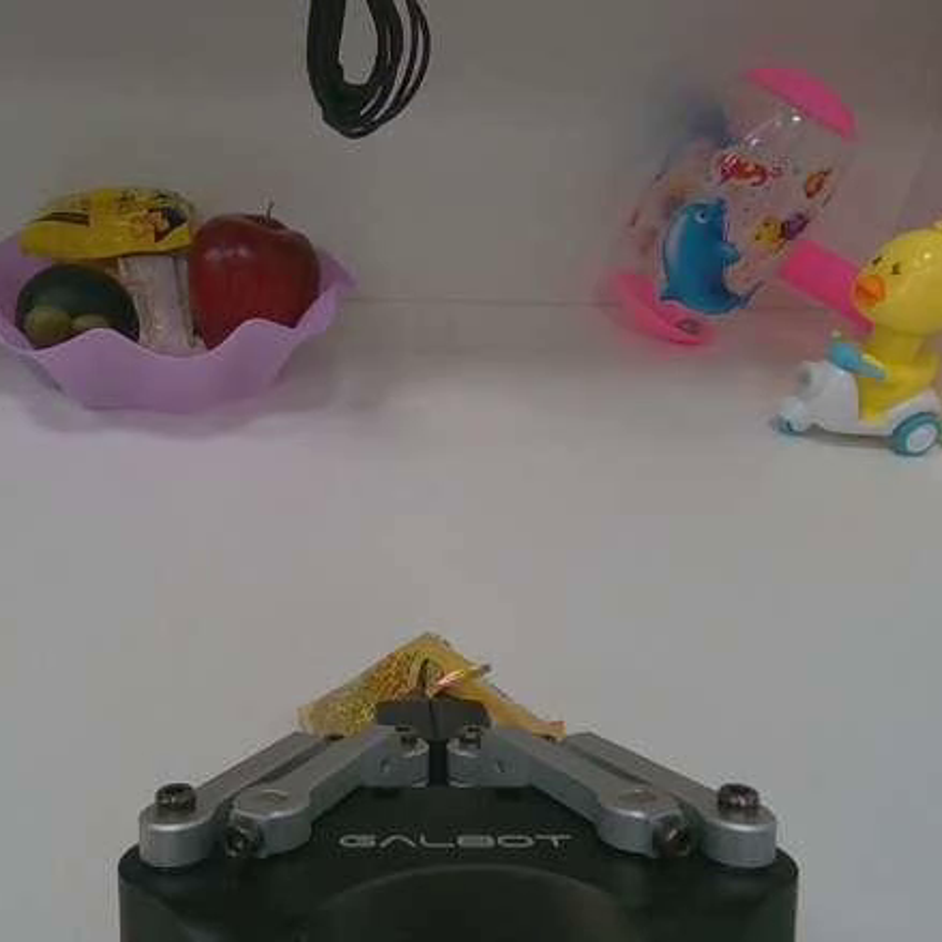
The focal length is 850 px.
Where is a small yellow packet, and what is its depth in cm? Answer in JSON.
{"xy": [97, 224], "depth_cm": 46.5}
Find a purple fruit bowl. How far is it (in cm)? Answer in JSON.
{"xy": [97, 365], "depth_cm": 40.6}
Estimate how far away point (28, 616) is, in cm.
31.7
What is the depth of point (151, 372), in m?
0.41
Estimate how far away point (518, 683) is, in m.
0.30
